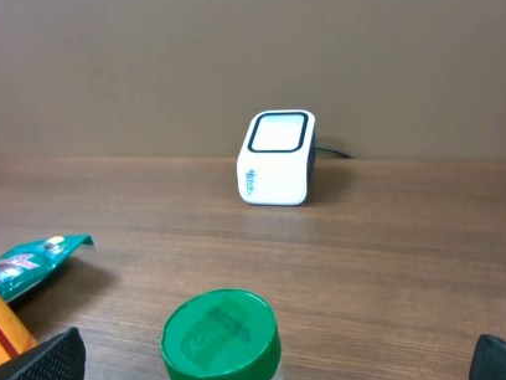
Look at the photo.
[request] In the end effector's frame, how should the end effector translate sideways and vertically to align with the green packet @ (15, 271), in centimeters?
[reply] 24.4 centimeters left, 13.7 centimeters down
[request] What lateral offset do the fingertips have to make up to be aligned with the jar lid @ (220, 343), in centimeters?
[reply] 3.1 centimeters left
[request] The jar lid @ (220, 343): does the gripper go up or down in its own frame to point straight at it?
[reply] down
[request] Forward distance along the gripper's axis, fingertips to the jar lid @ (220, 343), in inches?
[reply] 3.7 inches
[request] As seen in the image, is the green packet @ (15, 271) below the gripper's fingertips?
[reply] no
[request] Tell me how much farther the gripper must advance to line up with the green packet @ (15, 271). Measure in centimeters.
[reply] 23.7 centimeters
